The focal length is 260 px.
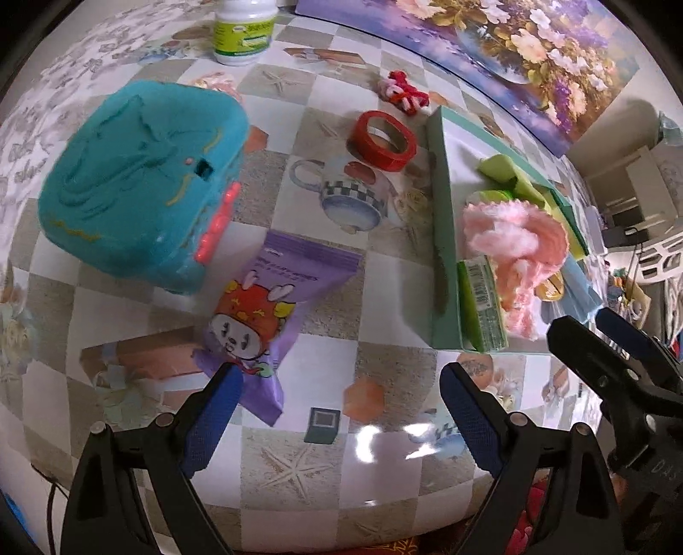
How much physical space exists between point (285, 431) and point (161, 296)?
0.361ft

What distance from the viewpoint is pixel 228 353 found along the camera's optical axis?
4.45 inches

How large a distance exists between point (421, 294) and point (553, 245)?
0.14m

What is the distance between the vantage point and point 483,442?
6.7 centimetres

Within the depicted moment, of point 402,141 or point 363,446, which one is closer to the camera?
point 363,446

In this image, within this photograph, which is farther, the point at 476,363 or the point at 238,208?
the point at 476,363

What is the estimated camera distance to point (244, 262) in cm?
15.0

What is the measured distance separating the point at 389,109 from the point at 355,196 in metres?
0.12

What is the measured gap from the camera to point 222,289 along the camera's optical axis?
14.3cm

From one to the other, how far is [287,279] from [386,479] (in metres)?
0.16

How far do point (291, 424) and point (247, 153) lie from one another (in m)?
0.18

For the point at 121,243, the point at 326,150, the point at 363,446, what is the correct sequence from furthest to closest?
the point at 326,150
the point at 363,446
the point at 121,243

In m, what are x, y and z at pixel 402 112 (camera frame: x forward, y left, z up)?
(0.218, -0.064, 0.187)

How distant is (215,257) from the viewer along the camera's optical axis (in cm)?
14.5

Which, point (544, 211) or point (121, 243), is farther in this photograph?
point (544, 211)

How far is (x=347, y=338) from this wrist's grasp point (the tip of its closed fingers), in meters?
0.03

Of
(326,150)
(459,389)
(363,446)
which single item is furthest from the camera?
(326,150)

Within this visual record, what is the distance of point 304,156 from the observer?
0.17 meters

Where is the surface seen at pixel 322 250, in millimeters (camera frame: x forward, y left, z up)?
(140, 10, 23)

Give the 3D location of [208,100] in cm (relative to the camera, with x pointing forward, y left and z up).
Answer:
(6.9, 5.0, 7.3)

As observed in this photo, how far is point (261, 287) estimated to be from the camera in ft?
0.39

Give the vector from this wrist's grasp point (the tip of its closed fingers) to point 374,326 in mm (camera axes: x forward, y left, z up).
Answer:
(39, -22, 13)

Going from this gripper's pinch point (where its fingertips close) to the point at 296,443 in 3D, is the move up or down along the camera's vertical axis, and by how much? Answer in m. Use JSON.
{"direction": "down", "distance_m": 0.058}

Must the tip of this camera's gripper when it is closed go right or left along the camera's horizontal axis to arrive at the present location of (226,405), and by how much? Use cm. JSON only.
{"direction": "left", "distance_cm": 4.5}

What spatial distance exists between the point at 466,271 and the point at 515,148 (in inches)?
12.34

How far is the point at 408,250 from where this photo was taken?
188 millimetres

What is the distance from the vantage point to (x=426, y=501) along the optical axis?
15.9 cm
